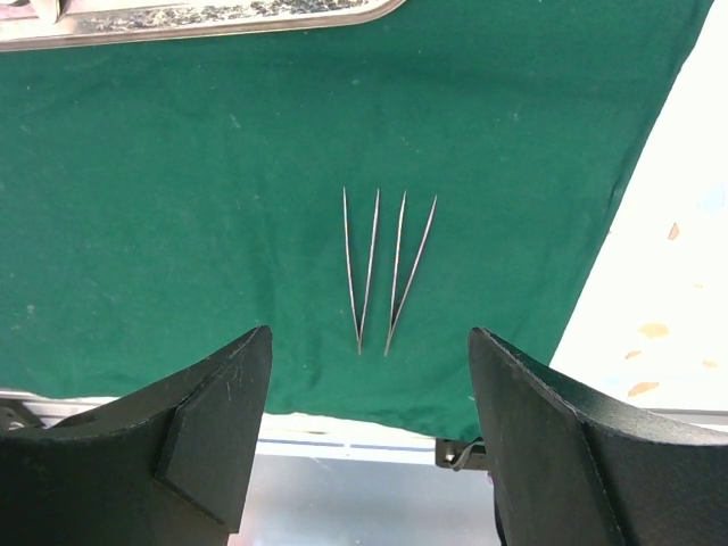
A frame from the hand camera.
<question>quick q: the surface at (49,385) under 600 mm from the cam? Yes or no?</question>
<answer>yes</answer>
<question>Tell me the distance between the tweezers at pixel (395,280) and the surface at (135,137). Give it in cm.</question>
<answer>15.6 cm</answer>
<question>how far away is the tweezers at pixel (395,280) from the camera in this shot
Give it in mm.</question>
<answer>267 mm</answer>
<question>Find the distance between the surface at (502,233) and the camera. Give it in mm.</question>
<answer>239 mm</answer>
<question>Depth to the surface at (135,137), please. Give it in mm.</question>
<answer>220 mm</answer>
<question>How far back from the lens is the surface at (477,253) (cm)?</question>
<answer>24.9 cm</answer>
